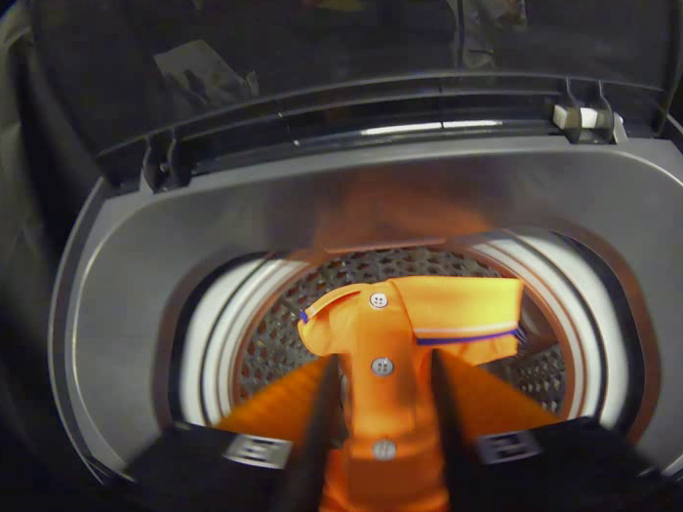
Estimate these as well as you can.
Measured from the camera, the spot at (389, 88) is 124 millimeters away.
The estimated depth of the spot at (187, 232) from the camera is 174 millimeters.
Measured from the camera, the spot at (381, 90) is 126 millimeters away.
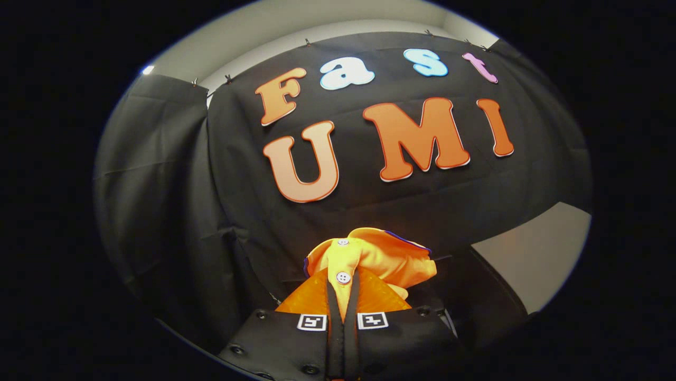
Measured from the camera, the spot at (214, 262) is 577 millimeters away.
The estimated depth of the spot at (277, 243) from the camera is 783 millimeters.
Measured from the camera, the spot at (298, 159) is 704 millimeters away.
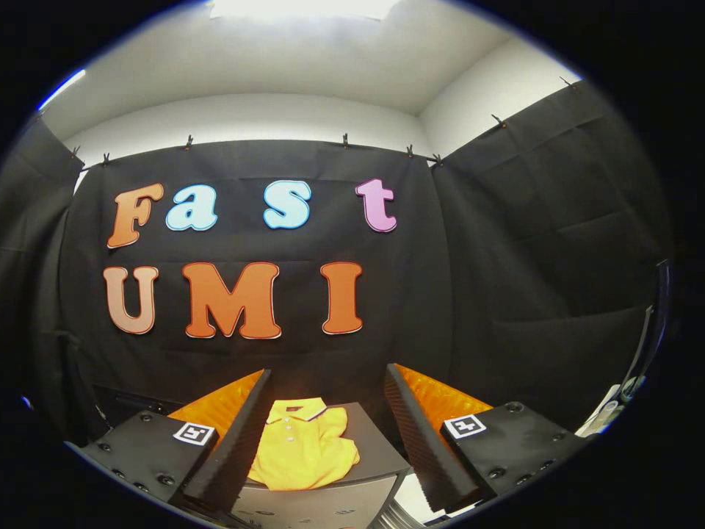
Measured from the camera, the spot at (325, 372) is 976 millimeters away.
The estimated depth of the spot at (408, 154) from the camera is 1470 millimeters.
Measured from the camera, the spot at (167, 292) is 816 millimeters away.
